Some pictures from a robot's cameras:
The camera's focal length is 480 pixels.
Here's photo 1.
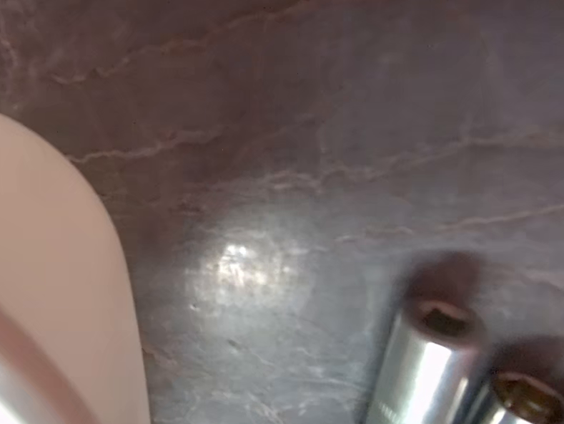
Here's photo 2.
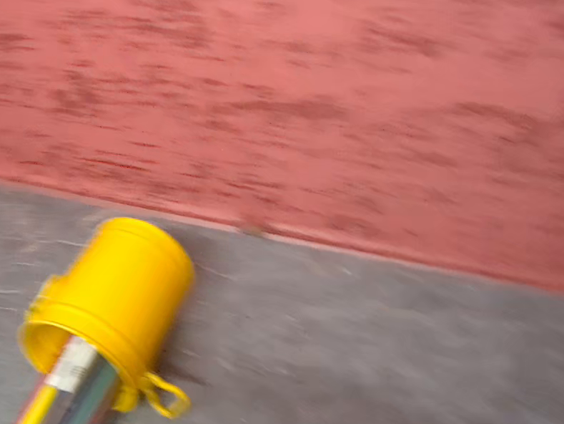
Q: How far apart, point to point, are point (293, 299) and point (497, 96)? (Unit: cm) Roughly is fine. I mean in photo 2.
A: roughly 21 centimeters
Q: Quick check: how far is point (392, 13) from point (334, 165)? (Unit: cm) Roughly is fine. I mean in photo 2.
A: roughly 13 centimeters
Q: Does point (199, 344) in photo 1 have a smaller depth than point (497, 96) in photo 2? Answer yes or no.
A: yes
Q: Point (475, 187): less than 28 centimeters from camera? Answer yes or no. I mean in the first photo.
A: yes
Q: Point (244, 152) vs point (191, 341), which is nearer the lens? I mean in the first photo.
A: point (244, 152)
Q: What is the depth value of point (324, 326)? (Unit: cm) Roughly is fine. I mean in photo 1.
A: roughly 13 centimeters
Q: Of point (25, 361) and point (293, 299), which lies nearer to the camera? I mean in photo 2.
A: point (25, 361)
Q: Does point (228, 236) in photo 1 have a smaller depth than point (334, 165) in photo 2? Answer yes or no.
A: yes
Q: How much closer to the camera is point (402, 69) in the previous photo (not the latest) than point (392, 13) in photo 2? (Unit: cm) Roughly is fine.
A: 32 centimeters
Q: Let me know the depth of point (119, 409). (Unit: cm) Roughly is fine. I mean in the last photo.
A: roughly 35 centimeters
